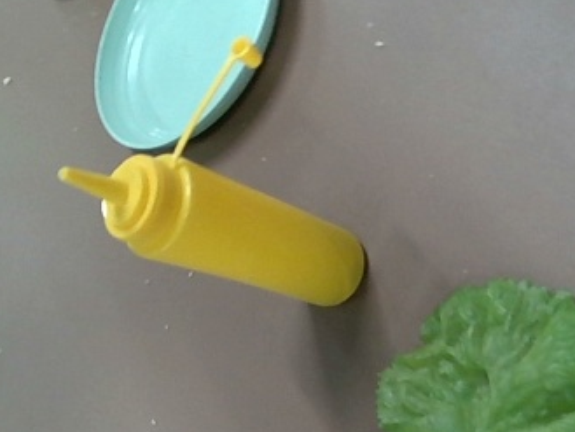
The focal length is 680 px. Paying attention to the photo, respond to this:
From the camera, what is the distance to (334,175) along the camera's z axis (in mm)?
425

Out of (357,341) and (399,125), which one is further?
(399,125)

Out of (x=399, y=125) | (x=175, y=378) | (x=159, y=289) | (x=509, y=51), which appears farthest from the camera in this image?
(x=159, y=289)

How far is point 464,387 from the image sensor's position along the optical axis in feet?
1.033

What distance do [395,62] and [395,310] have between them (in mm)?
154

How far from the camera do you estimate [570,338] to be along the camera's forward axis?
28.6 centimetres

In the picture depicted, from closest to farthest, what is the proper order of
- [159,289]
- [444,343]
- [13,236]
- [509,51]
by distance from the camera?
1. [444,343]
2. [509,51]
3. [159,289]
4. [13,236]

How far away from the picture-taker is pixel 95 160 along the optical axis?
24.01 inches

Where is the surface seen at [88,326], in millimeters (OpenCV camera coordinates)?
(-161, 90, 549)

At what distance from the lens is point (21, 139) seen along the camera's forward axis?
0.711m

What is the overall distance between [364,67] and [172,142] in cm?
15.2

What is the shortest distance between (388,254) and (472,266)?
0.052m

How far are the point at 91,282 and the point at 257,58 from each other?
23.2 cm

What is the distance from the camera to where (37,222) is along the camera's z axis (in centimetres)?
64.6

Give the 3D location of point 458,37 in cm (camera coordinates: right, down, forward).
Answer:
(9.8, -10.1, 39.5)

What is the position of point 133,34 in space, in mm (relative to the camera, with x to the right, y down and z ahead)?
(-131, -154, 603)

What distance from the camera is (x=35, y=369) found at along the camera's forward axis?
22.95 inches

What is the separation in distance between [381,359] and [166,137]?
10.06 inches

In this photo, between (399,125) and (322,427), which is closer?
(322,427)

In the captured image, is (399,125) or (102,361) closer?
(399,125)

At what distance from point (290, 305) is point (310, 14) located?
203 millimetres

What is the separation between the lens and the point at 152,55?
0.584 meters

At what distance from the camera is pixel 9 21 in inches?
31.66
